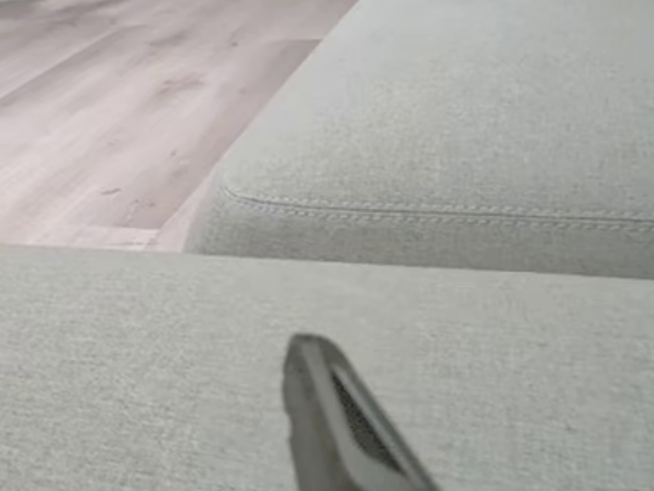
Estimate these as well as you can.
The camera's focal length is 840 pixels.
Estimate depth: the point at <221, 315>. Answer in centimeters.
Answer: 32.1
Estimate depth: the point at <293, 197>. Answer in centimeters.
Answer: 54.3
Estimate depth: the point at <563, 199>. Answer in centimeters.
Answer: 51.6
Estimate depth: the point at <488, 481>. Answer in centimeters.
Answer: 23.3
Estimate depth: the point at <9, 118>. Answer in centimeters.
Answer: 183.8
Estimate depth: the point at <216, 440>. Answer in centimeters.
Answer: 24.5
